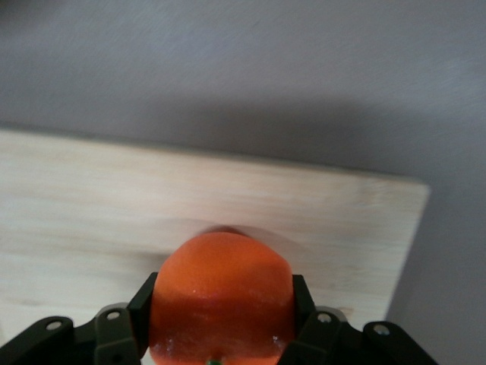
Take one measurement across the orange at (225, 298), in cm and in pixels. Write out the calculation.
Physical span: about 6.1 cm
Endpoints: (152, 298), (292, 298)
Apparent span = 292 - 152 = 140 px
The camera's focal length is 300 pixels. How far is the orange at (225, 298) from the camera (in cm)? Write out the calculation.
Depth = focal length * physical span / apparent span = 300 * 6.1 / 140 = 13.1 cm
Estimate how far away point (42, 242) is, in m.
0.169
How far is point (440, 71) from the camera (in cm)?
15.2
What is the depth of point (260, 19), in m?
0.144
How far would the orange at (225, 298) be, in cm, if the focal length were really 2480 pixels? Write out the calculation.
Depth = focal length * physical span / apparent span = 2480 * 6.1 / 140 = 108.1 cm
